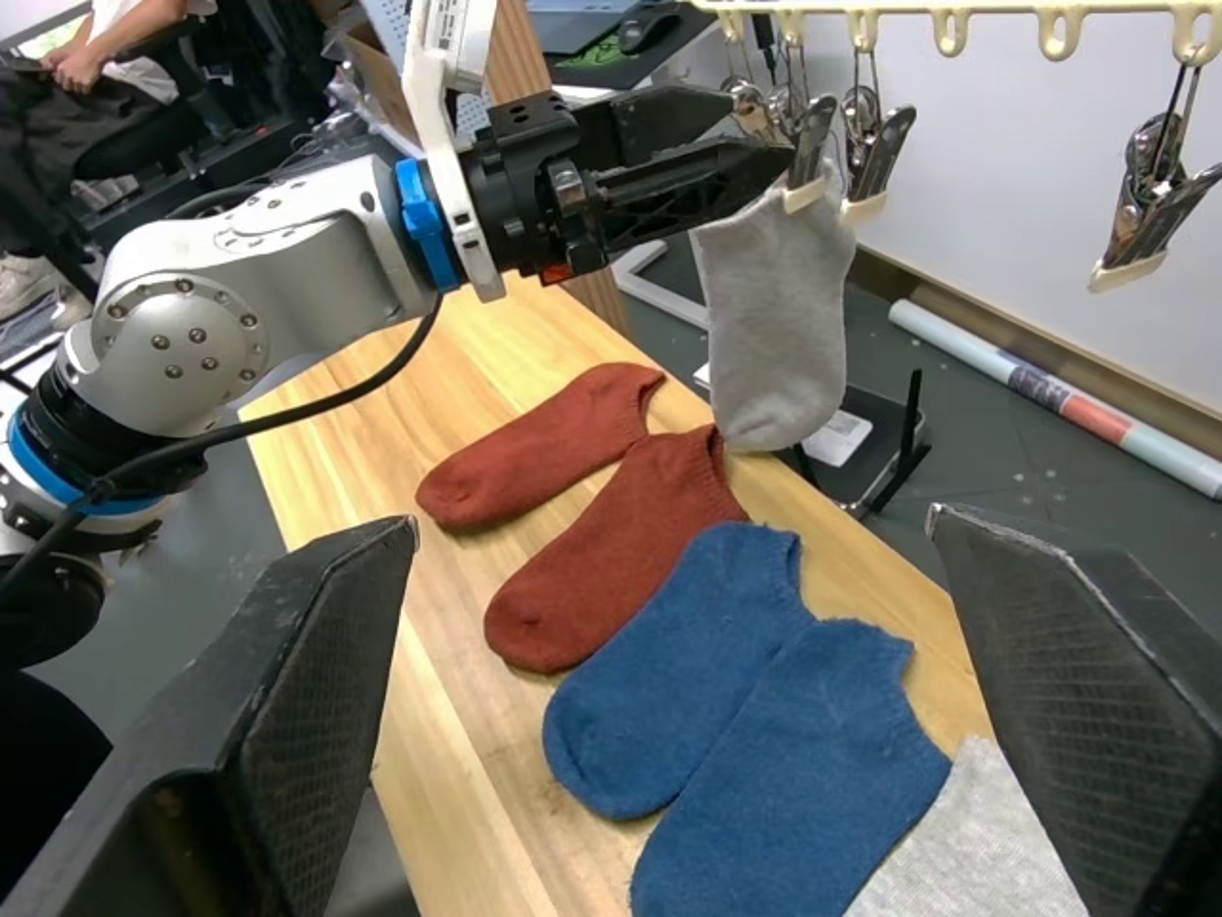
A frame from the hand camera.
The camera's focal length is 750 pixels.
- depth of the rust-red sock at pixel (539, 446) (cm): 51.9
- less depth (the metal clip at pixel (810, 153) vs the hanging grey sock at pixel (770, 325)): metal clip
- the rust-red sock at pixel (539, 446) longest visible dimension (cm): 19.1
